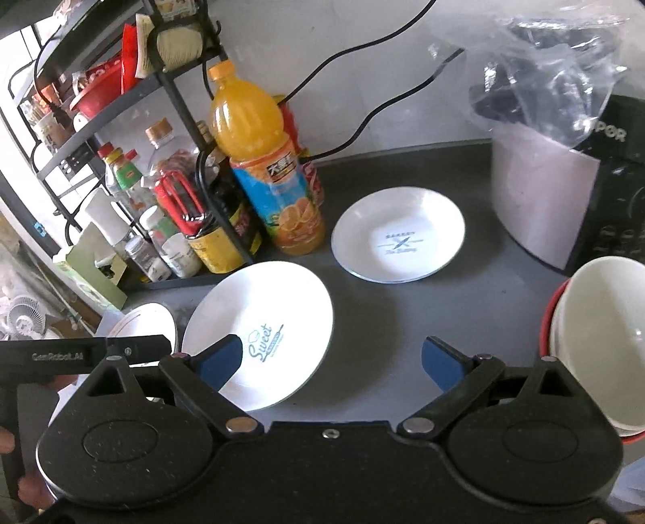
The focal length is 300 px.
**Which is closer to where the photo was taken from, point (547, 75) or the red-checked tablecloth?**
no red-checked tablecloth in view

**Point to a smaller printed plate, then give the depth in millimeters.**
(397, 238), 414 mm

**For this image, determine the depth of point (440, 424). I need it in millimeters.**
approx. 54 mm

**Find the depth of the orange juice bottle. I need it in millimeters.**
approx. 336 mm

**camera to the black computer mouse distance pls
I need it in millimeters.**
no black computer mouse in this image

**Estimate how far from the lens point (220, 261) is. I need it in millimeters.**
approx. 420 mm

